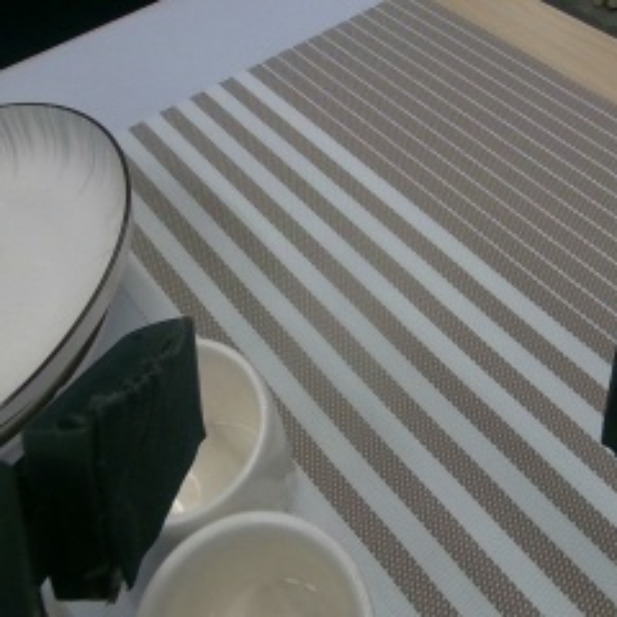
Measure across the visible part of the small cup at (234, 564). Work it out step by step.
Physical size ≈ 5.2 cm
Edge pixels: (163, 564), (353, 564)
Size in pixels = 353 - 163 = 190 px
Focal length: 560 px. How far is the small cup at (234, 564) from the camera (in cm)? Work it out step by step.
Distance from the camera = focal length × physical size / size in pixels = 560 × 5.2 / 190 = 15.3 cm
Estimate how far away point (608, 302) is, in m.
0.272
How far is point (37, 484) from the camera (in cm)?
6.3
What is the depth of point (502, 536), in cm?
21.6
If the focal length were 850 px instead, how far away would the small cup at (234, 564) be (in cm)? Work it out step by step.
Distance from the camera = focal length × physical size / size in pixels = 850 × 5.2 / 190 = 23.3 cm
